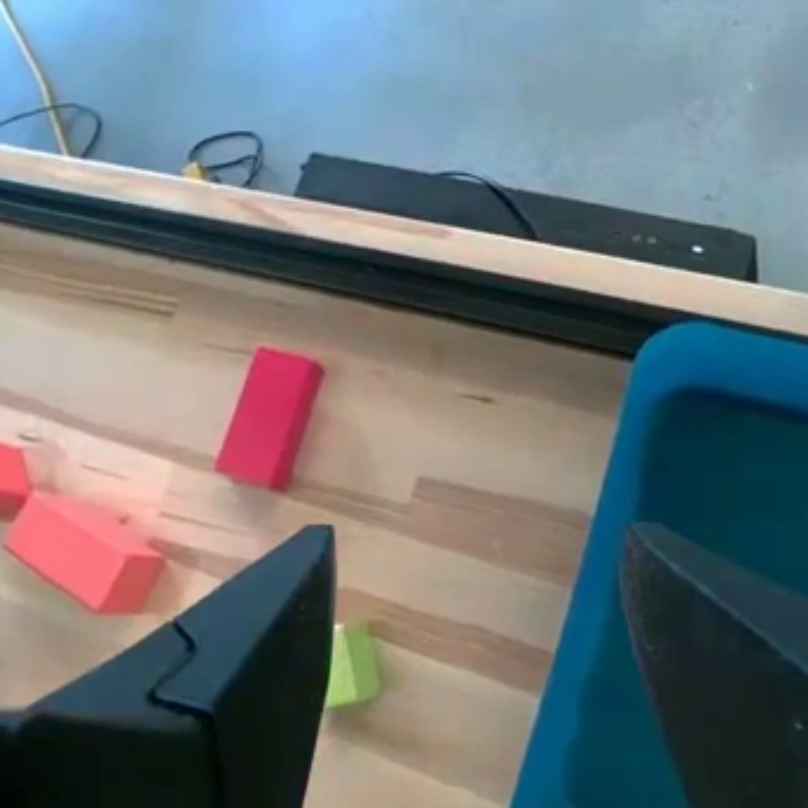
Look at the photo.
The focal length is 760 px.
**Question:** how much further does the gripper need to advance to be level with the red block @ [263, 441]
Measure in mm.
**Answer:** 217 mm

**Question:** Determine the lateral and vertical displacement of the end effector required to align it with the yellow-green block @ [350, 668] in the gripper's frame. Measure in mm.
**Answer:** left by 36 mm, then down by 134 mm

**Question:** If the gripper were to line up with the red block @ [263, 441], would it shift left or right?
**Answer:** left

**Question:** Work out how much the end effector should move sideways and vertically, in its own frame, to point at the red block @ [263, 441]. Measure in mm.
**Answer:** left by 78 mm, then down by 70 mm

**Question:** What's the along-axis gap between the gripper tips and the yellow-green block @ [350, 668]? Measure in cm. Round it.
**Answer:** 14 cm

